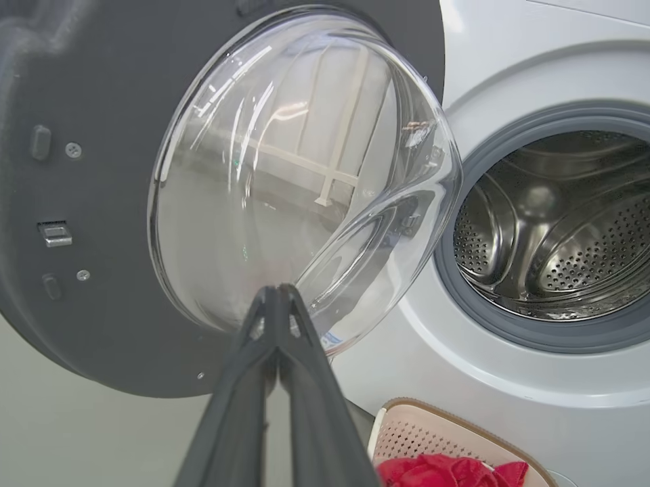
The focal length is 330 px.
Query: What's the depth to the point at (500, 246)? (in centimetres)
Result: 76.0 cm
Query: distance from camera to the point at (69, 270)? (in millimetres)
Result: 123 mm
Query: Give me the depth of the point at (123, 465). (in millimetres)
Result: 438 mm
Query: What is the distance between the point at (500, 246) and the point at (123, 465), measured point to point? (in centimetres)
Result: 80.4 cm
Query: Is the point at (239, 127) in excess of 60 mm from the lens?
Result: yes
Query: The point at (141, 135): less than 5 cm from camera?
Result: no
